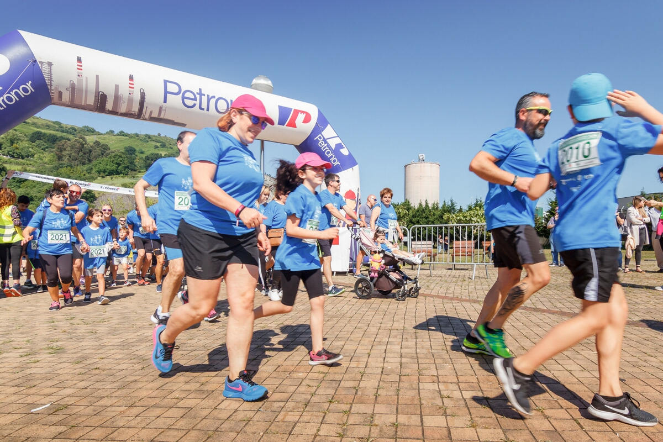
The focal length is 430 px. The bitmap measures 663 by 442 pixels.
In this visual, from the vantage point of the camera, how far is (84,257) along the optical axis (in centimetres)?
858

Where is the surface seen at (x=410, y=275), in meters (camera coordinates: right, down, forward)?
(2.05, 1.41, 11.05)

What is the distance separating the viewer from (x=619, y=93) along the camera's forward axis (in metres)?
2.49

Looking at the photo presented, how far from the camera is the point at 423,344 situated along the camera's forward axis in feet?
14.0

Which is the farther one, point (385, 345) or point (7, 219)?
point (7, 219)

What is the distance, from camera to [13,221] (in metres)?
8.66

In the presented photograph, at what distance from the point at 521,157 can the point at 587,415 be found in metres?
1.89

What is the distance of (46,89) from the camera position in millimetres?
7727

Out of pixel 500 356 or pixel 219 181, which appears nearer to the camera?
pixel 219 181

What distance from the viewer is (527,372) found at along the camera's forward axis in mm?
2412

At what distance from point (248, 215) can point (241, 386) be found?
1.15 meters

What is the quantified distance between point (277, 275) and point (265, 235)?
392cm

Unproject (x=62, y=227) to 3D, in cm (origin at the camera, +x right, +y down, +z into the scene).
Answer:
(-442, 10, 702)

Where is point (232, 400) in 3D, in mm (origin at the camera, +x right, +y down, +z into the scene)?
(-673, 1220, 2902)

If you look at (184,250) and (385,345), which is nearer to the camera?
(184,250)

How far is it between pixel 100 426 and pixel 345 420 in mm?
1452

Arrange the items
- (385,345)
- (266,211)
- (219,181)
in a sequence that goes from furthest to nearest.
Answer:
(266,211), (385,345), (219,181)

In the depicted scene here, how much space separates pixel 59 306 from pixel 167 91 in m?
4.74

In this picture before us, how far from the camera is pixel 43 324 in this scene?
5836 millimetres

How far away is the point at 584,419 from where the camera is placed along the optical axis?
8.18ft

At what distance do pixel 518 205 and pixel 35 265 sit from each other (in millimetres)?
10223

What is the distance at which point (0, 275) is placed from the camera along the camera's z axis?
44.4 feet

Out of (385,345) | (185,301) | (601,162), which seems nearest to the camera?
(601,162)
